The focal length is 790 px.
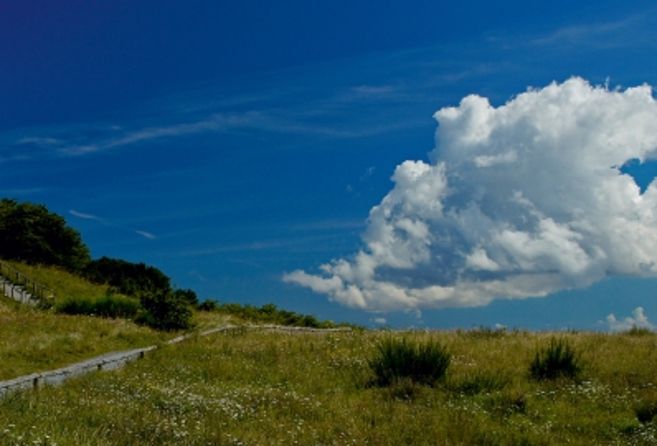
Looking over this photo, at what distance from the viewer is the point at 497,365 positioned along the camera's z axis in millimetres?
21352

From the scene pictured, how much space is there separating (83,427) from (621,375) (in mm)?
13433

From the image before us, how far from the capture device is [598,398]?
1766 centimetres

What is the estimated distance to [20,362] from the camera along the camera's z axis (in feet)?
70.5

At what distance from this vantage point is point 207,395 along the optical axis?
16.8 m

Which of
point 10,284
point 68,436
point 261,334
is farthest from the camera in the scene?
point 10,284

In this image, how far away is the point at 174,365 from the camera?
22.1 m

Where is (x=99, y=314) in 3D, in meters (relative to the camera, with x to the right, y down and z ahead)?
(-11.60, 4.67, 39.14)

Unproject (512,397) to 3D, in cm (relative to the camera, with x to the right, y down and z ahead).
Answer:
(398, 382, 1743)

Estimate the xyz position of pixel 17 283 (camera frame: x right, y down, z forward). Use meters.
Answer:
(-21.66, 4.23, 53.43)

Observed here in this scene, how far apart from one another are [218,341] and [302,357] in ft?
20.1

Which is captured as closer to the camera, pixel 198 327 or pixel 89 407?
pixel 89 407

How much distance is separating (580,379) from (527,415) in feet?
13.8

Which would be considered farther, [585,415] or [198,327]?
[198,327]

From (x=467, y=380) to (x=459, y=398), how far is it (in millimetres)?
1526

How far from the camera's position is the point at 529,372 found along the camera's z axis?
20375 millimetres

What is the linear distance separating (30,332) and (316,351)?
1077cm

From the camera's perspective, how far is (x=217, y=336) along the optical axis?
31.2 m

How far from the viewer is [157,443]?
11862 millimetres

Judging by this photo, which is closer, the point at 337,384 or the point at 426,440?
the point at 426,440

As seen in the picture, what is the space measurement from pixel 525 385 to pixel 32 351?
47.4 ft

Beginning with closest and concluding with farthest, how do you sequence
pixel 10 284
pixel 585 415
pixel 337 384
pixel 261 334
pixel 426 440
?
pixel 426 440 < pixel 585 415 < pixel 337 384 < pixel 261 334 < pixel 10 284

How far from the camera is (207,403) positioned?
1544 cm
